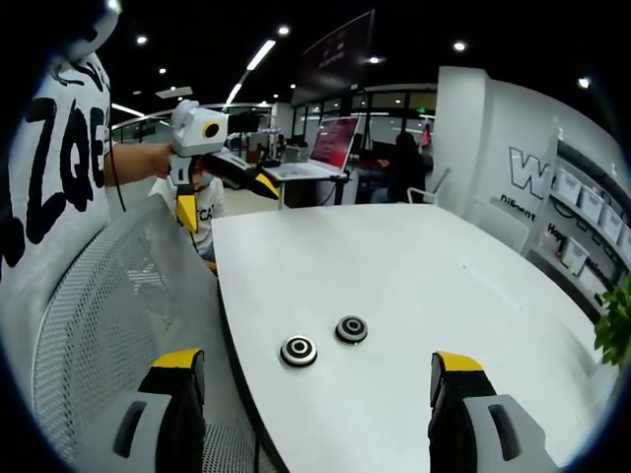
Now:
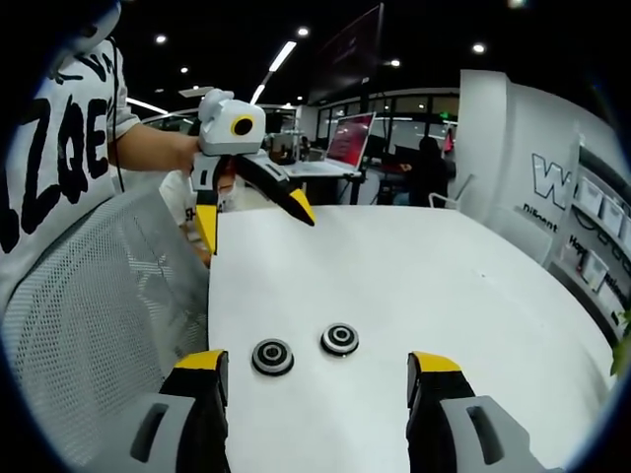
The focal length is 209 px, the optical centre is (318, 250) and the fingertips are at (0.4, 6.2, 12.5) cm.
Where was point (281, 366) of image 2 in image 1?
[308, 358]
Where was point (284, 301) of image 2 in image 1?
[295, 298]
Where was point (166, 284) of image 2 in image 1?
[185, 293]
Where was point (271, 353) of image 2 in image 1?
[298, 347]
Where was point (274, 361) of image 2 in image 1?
[301, 354]
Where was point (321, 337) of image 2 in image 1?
[336, 328]
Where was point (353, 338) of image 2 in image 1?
[363, 328]
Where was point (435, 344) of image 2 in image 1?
[434, 333]
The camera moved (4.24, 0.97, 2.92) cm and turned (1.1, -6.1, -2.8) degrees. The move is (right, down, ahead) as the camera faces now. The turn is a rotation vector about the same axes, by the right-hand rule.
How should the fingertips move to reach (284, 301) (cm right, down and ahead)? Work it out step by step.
In image 1: (295, 298)
Lens distortion: small
With the camera's turn undone = (295, 298) rotated by (-1.1, 6.1, 2.8) degrees = (315, 301)
Disparity in x = 315 − 284 = 31 px
Pixels from centre = 315 − 318 = -3 px
Depth = (focal length × move right − pixels from centre × move ahead) ÷ disparity = (209 × 4.24 − (-3) × 2.92) ÷ 31 = (886.16 − (-8.76)) ÷ 31 = 894.92 ÷ 31 = 28.9 cm
Right of the camera ≈ -4.9 cm
Down from the camera ≈ 7.3 cm
Offset = (right, down, depth) − fingertips = (-4.9, 7.3, 28.9) − (0.4, 6.2, 12.5) = (-5.3, 1.1, 16.4) cm
Between the fingers? no
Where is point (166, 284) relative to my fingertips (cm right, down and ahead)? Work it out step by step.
In image 1: (185, 293)
Lens distortion: too large to triangulate
Estimated depth ≈ 21.5 cm
Right of the camera ≈ -19.7 cm
Down from the camera ≈ 4.4 cm
Offset = (right, down, depth) − fingertips = (-19.7, 4.4, 21.5) − (0.4, 6.2, 12.5) = (-20.1, -1.8, 9.0) cm
Between the fingers? no
